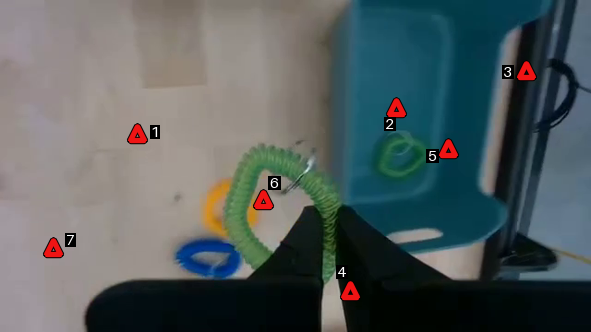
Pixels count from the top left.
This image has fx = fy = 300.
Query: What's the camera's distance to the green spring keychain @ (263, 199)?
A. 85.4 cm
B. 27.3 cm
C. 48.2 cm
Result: B
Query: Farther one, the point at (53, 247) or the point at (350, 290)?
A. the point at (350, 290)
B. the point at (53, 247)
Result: B
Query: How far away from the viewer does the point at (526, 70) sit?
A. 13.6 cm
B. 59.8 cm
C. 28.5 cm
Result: C
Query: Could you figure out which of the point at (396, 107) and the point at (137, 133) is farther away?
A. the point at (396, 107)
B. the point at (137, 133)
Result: A
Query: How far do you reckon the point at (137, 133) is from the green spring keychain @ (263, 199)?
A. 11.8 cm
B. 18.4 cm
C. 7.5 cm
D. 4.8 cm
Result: A
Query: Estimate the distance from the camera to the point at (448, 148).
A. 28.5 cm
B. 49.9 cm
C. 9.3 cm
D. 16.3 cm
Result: A
